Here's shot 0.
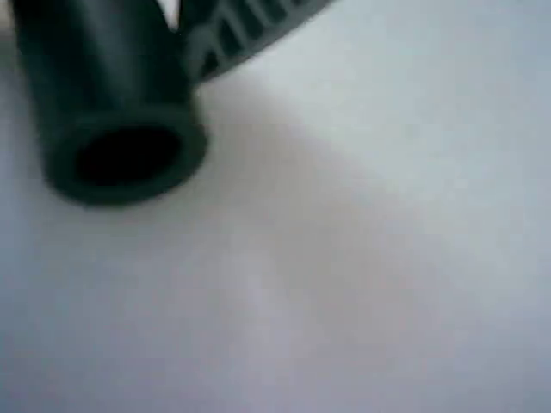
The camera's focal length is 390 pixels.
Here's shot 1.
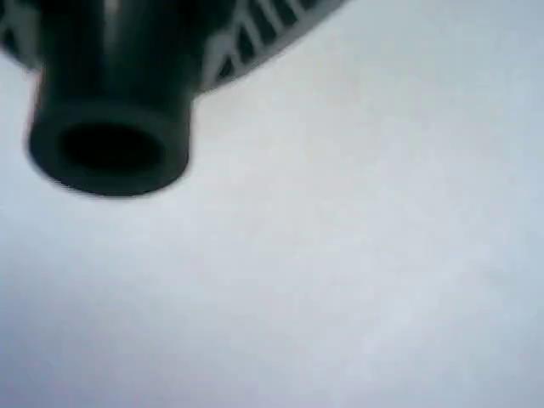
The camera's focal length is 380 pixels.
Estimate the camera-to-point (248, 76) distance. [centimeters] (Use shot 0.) The range from the camera to point (248, 76) is 11.5 cm.
